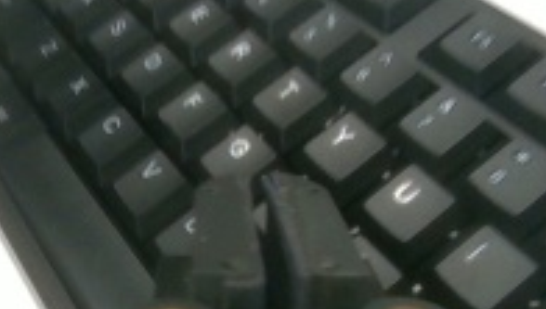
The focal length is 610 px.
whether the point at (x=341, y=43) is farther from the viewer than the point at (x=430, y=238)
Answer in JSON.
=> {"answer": true}
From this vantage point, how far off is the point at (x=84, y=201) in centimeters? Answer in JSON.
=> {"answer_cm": 14.0}
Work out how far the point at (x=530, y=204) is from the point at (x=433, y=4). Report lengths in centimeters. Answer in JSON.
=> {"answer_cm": 6.0}
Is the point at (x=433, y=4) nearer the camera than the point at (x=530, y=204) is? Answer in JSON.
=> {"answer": false}
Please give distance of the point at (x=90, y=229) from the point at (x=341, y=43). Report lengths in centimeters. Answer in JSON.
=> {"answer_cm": 7.5}
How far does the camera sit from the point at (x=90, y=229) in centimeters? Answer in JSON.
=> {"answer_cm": 13.6}
